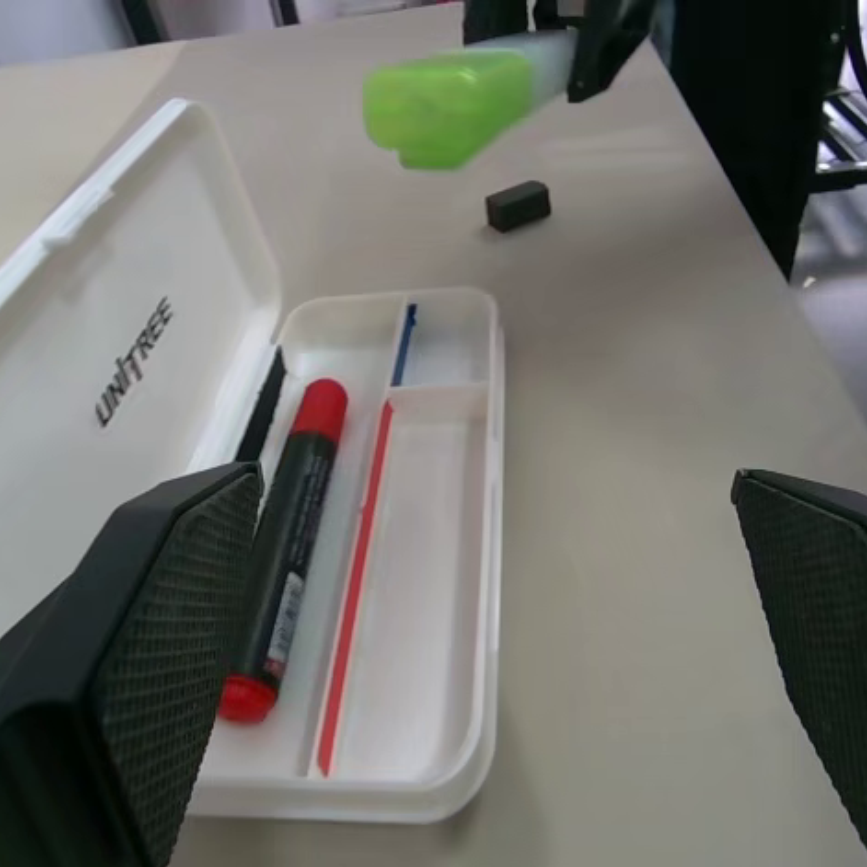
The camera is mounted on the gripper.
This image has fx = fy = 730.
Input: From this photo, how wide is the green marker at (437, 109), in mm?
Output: around 23 millimeters
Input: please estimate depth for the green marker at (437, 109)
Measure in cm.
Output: around 16.8 centimeters
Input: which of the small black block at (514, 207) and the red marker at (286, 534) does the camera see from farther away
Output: the small black block
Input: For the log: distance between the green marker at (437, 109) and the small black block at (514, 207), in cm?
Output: around 17.0 centimeters
